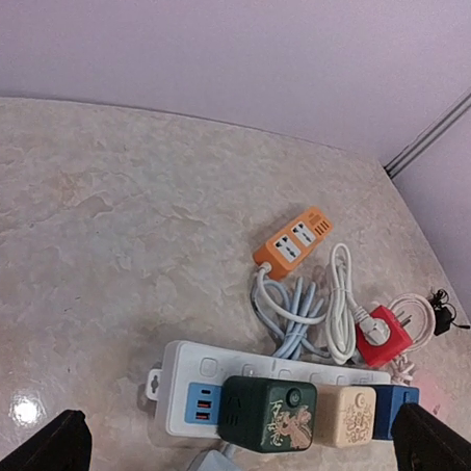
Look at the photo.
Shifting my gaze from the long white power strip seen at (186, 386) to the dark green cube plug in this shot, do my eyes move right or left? Right.
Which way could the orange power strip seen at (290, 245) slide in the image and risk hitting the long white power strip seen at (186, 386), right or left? Left.
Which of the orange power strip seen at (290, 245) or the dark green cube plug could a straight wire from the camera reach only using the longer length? The orange power strip.
